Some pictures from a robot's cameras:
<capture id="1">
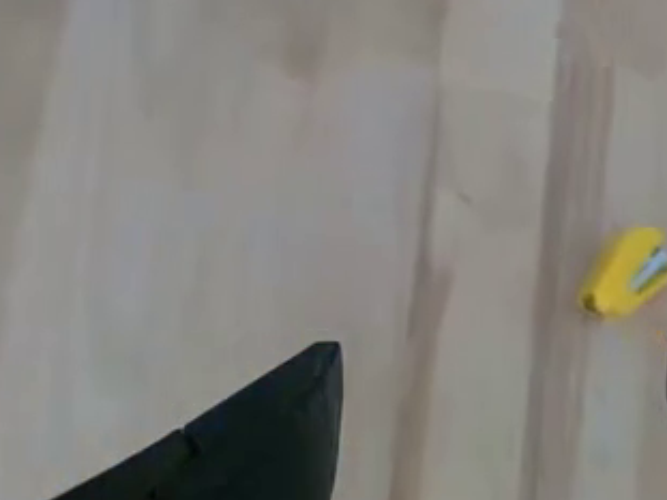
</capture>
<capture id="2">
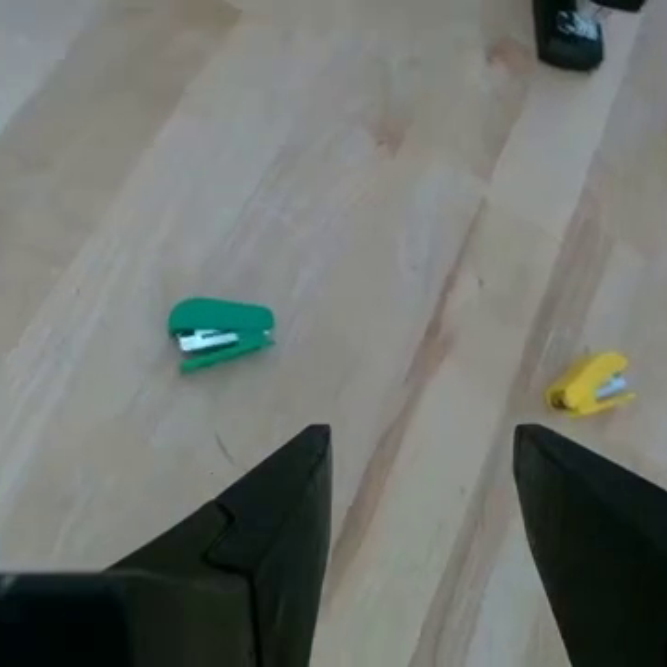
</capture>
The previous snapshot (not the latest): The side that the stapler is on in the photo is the right.
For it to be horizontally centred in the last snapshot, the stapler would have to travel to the right.
